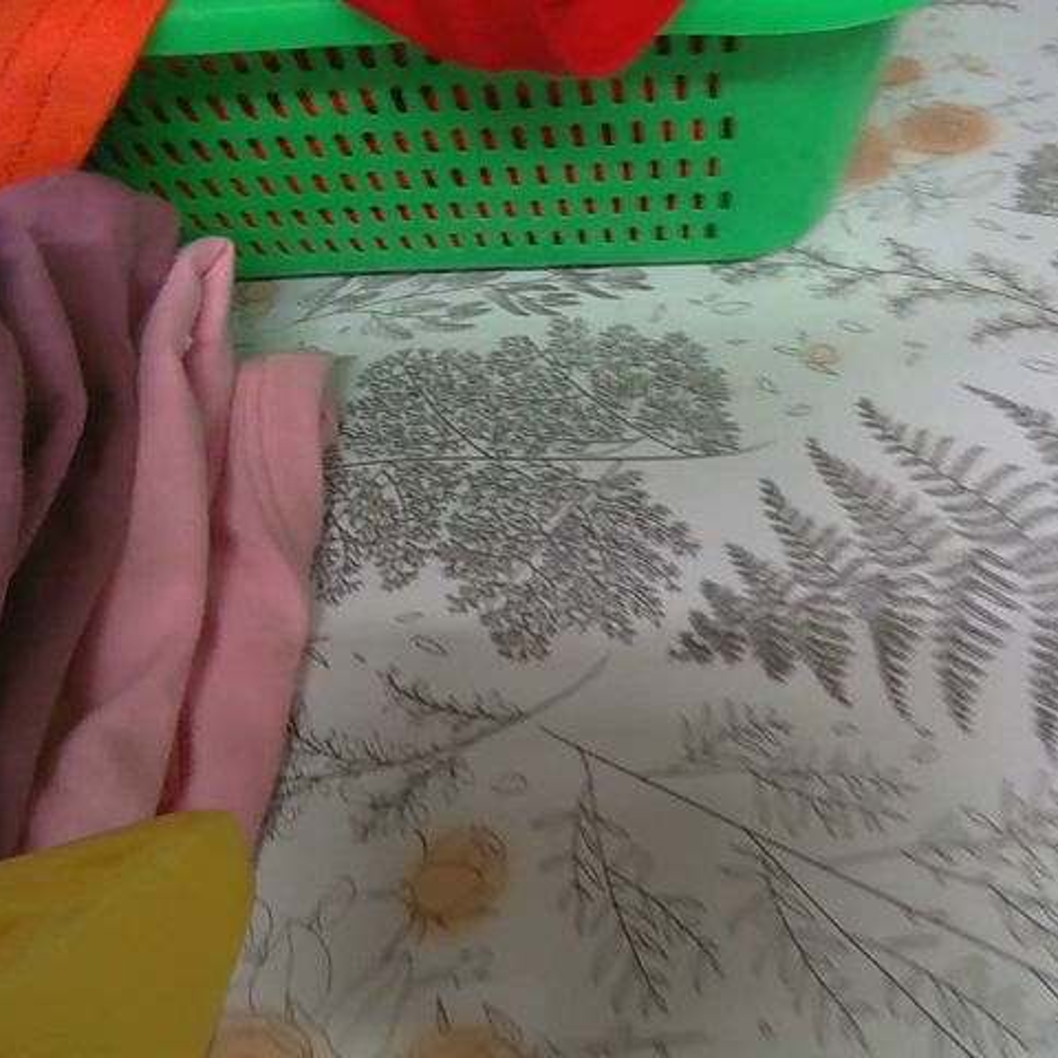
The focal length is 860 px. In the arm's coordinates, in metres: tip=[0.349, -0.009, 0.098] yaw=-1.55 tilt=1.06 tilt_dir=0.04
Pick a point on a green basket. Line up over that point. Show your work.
Green basket: at (499, 155)
Going straight down, the gripper lands at: (691, 962)
Gap right in the picture ~ -0.041 m
Gap up in the picture ~ 0.174 m
Picture right, in the arm's axes = (cos(yaw), sin(yaw)) = (cos(-1.55), sin(-1.55)) = (0.021, -1.000)
Picture up, in the arm's axes = (-sin(yaw), cos(yaw)) = (1.000, 0.021)
Move = gap right * picture right + gap up * picture up = -0.041 * (0.021, -1.000) + 0.174 * (1.000, 0.021) = (0.173, 0.045) m
Goal = tip + move = (0.349, -0.009) + (0.173, 0.045) = (0.522, 0.036) m
Distance to move = sqrt(0.173**2 + 0.045**2) = 0.179 m
Lined up before moving (within 0.02 m)? 0.179 >= 0.02, so no
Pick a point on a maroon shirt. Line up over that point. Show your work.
Maroon shirt: at (34, 441)
Going straight down, the gripper lands at: (691, 962)
Gap right in the picture ~ -0.114 m
Gap up in the picture ~ 0.076 m
Picture right, in the arm's axes = (cos(yaw), sin(yaw)) = (cos(-1.55), sin(-1.55)) = (0.021, -1.000)
Picture up, in the arm's axes = (-sin(yaw), cos(yaw)) = (1.000, 0.021)
Move = gap right * picture right + gap up * picture up = -0.114 * (0.021, -1.000) + 0.076 * (1.000, 0.021) = (0.074, 0.116) m
Goal = tip + move = (0.349, -0.009) + (0.074, 0.116) = (0.423, 0.107) m
Distance to move = sqrt(0.074**2 + 0.116**2) = 0.138 m
Lined up before moving (within 0.02 m)? 0.138 >= 0.02, so no
